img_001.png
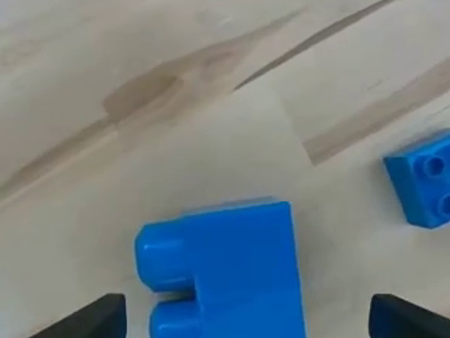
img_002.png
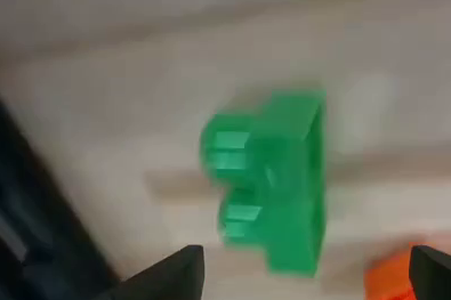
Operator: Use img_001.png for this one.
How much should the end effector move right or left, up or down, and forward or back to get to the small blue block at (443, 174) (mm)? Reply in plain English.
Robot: Estimate: 80 mm to the right, 18 mm up and 73 mm forward.
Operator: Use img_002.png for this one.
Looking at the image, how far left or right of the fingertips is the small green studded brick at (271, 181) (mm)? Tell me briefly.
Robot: 11 mm to the left, roughly.
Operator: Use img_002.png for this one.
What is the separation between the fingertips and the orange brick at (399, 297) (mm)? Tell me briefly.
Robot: Approximately 72 mm.
